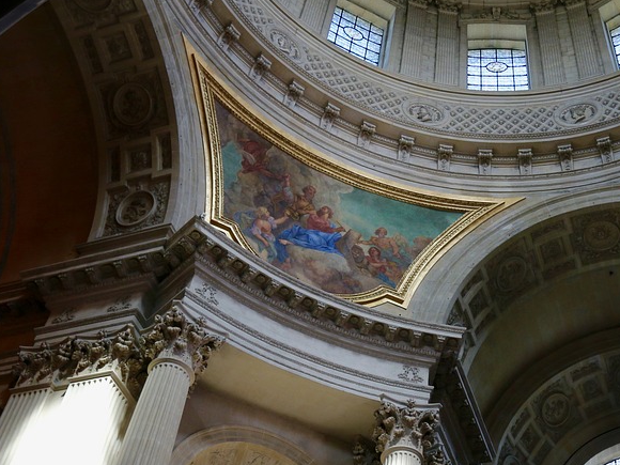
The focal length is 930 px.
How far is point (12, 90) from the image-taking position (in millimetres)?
15757

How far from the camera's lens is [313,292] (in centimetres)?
1399

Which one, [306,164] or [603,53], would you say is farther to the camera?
[603,53]

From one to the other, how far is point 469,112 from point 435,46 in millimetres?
3018

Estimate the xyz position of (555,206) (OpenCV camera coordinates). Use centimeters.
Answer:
(457, -49, 1711)

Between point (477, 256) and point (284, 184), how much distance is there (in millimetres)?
3616

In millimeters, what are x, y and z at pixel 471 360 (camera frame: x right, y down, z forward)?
(3025, 2403, 17222)

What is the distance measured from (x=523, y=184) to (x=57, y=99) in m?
8.38

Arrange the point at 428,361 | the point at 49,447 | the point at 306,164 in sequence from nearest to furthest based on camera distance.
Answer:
1. the point at 49,447
2. the point at 428,361
3. the point at 306,164

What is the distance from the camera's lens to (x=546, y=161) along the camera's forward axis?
18.2 meters

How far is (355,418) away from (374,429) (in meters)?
0.39

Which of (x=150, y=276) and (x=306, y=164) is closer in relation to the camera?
(x=150, y=276)

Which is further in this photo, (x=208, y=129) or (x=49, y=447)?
(x=208, y=129)

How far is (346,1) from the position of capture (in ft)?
72.7

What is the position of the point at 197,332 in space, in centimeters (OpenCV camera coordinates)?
(-144, 132, 1245)

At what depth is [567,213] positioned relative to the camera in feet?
55.7

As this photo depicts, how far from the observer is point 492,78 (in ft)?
69.9

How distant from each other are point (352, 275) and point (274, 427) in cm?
315

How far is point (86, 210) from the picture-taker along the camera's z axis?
15357 millimetres

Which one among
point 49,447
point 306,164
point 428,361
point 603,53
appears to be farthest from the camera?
point 603,53

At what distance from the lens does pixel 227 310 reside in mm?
13280

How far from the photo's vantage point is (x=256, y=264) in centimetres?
1359

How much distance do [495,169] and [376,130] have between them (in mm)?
2446
